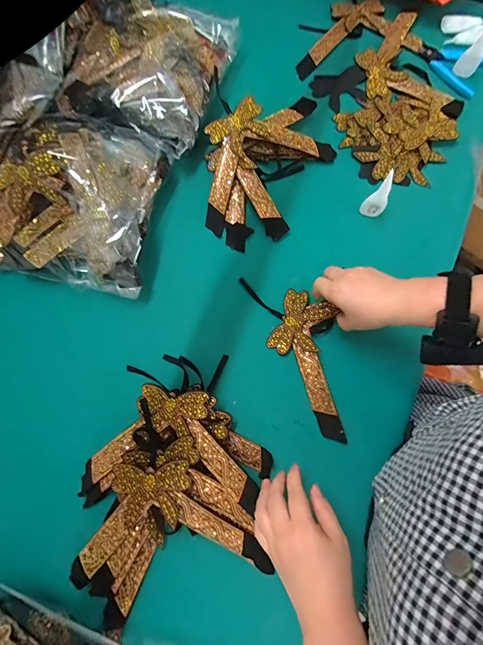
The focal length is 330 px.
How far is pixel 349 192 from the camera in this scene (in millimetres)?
548

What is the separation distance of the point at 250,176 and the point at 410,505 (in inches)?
17.89

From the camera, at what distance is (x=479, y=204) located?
70.9 cm

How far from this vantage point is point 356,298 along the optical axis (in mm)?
400

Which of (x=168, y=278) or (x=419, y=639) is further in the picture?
(x=168, y=278)

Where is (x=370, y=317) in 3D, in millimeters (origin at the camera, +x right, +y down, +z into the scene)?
(152, -6, 396)

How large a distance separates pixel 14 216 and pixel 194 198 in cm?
25.7

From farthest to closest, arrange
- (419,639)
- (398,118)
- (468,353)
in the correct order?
1. (398,118)
2. (468,353)
3. (419,639)

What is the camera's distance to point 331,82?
0.57 metres

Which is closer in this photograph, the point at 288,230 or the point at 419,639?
the point at 419,639

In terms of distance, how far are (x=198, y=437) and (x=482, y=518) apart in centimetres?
29.4

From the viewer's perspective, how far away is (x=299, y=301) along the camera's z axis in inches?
19.22

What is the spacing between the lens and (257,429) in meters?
0.47

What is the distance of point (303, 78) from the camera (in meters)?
0.57

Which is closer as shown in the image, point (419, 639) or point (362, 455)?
point (419, 639)

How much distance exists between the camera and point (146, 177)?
47.5cm

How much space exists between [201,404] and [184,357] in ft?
0.29

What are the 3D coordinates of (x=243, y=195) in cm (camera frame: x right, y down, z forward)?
(0.3, -19.5, 51.3)

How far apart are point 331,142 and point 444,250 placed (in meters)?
0.26

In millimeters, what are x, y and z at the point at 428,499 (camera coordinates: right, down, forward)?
(121, 114, 221)

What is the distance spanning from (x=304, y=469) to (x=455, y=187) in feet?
1.60

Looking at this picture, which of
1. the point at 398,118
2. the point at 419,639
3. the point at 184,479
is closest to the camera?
the point at 419,639

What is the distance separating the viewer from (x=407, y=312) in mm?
367
